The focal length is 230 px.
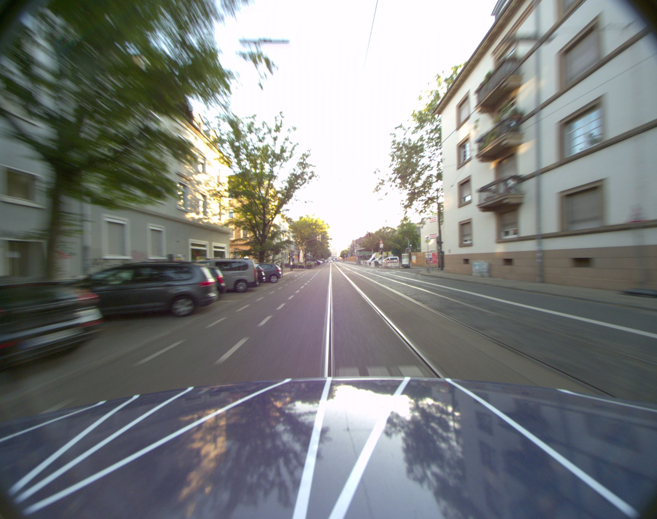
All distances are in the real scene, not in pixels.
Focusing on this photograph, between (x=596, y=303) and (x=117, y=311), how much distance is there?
14373mm

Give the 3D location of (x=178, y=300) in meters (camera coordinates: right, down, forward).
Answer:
(-4.56, 1.17, 6.97)

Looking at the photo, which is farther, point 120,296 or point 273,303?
point 273,303

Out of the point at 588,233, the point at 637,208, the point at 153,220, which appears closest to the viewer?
the point at 637,208

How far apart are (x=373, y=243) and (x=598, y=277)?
49.0 meters

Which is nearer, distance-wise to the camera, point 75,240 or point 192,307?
point 75,240

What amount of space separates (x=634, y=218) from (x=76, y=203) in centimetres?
1590

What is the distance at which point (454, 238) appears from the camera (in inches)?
770

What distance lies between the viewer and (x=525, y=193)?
12335 millimetres

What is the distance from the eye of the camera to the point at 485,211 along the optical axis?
1449 centimetres

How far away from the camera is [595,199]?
929 cm

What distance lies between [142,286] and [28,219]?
6089mm

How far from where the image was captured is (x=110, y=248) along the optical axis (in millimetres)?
11359

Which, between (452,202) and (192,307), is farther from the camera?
(452,202)

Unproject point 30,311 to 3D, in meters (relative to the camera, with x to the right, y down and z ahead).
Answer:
(-4.38, 0.73, 3.38)

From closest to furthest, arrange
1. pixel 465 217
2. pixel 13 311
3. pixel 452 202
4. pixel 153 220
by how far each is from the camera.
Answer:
1. pixel 13 311
2. pixel 153 220
3. pixel 465 217
4. pixel 452 202

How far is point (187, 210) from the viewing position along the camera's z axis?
1712 cm

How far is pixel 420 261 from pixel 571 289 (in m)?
31.7

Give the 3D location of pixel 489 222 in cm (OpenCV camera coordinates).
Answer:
(1054, -261, 1522)

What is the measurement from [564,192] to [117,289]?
17.1 metres

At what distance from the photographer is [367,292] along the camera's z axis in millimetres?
11427

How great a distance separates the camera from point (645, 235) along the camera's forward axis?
7.65 m

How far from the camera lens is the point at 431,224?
132ft
